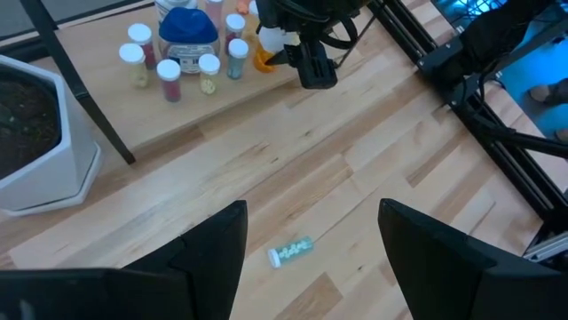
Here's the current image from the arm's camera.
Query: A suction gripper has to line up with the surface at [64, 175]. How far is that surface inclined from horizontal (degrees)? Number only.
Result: 86
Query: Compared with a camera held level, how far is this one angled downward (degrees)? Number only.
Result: 65
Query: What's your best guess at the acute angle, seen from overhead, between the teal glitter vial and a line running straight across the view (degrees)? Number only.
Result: 19
